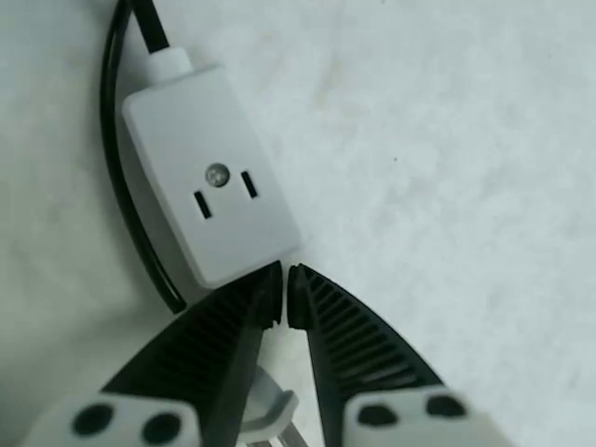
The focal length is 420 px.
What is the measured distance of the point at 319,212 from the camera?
12.8cm

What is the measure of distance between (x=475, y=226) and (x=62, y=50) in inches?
5.21

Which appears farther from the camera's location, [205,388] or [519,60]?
[519,60]

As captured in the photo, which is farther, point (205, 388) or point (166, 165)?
point (166, 165)

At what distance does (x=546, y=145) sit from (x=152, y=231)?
0.131 metres

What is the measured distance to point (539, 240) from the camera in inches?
5.63

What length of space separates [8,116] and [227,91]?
58 millimetres

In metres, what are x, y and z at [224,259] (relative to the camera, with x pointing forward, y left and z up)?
(0.111, 0.022, -0.009)

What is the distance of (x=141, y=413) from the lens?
7.2cm

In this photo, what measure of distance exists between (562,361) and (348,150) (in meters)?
0.104

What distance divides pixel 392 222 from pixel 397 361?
5.2 centimetres

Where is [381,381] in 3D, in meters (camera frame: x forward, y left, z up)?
(0.085, -0.015, -0.032)

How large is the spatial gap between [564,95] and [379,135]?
0.070 m

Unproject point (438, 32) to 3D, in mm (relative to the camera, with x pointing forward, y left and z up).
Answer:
(135, -42, 61)

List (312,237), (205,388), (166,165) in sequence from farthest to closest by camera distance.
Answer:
(312,237)
(166,165)
(205,388)

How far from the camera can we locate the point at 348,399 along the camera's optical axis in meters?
0.080

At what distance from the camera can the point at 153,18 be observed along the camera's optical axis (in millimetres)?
112

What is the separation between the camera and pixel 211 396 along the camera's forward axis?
0.080 m

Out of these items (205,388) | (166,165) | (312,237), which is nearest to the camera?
(205,388)

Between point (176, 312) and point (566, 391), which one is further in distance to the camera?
point (566, 391)

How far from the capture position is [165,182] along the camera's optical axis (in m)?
0.107

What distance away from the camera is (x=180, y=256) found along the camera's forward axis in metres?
0.121

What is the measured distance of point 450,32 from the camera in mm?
136
